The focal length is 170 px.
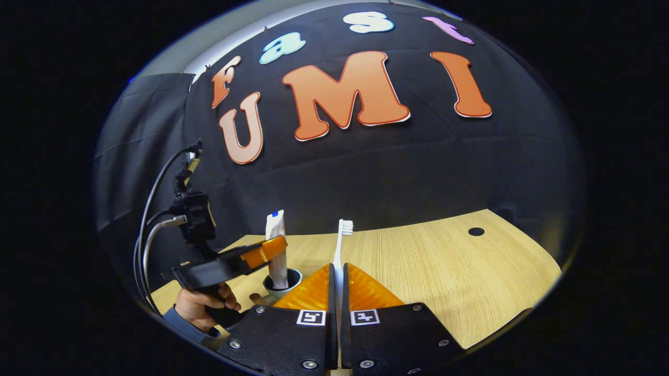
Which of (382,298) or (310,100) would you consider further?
(310,100)

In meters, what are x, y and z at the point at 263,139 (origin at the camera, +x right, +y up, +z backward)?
(-0.267, 0.218, -0.539)

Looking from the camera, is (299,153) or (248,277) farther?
(299,153)

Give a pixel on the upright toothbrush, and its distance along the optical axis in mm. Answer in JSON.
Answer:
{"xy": [338, 260], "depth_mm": 144}

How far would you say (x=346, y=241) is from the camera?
0.507 metres

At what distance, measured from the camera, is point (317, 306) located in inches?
3.00

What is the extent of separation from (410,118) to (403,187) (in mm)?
231

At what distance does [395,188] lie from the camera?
1.578 feet

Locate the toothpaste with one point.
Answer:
(274, 232)

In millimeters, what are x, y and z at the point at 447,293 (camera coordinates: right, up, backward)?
(199, -206, -197)

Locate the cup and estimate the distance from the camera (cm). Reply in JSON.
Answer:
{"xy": [285, 284], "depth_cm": 23.6}

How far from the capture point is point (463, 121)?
1.116 ft

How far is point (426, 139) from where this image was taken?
0.401m

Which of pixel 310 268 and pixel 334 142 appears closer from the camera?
pixel 310 268

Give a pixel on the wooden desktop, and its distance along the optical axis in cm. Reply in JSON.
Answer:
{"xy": [444, 271], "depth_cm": 25.6}

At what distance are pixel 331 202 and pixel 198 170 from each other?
726 millimetres

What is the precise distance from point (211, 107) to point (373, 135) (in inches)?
31.81

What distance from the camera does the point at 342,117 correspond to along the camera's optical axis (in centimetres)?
43.7

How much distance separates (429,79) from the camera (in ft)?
1.047

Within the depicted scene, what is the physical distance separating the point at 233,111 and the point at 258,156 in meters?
0.285

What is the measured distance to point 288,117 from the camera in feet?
1.579
